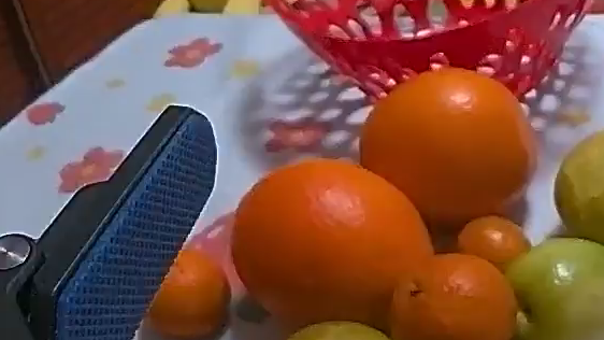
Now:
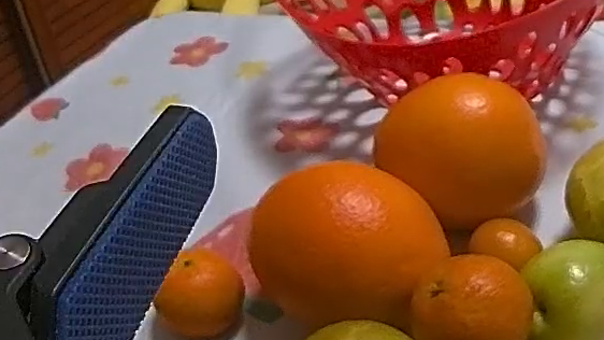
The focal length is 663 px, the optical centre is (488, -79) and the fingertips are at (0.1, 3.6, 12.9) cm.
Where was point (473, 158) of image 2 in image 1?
[458, 155]
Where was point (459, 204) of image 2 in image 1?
[445, 202]
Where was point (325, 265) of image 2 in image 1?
[305, 264]
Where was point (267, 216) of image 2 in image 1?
[248, 216]
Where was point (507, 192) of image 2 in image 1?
[495, 188]
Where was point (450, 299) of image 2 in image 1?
[428, 299]
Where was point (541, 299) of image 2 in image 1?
[524, 299]
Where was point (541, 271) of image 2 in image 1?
[525, 270]
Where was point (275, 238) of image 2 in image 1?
[257, 237]
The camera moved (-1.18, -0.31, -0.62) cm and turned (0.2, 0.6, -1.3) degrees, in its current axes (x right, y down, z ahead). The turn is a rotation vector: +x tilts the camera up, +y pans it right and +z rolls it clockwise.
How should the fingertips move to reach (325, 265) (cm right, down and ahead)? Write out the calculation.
In image 1: (305, 264)
Lens distortion: too large to triangulate
Estimated depth ≈ 22.5 cm
Right of the camera ≈ -6.3 cm
Down from the camera ≈ 13.2 cm
From the fingertips = (right, down, depth) − fingertips = (-6.3, 13.2, 22.5) − (0.1, 3.6, 12.9) = (-6.4, 9.6, 9.6) cm
Is that point where the fingertips would close? no
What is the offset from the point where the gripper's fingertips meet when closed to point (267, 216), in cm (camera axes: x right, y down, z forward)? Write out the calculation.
In image 1: (248, 216)
Lens distortion: too large to triangulate
Estimated depth ≈ 24.5 cm
Right of the camera ≈ -9.2 cm
Down from the camera ≈ 12.2 cm
From the fingertips = (right, down, depth) − fingertips = (-9.2, 12.2, 24.5) − (0.1, 3.6, 12.9) = (-9.3, 8.6, 11.6) cm
Is that point where the fingertips would close? no
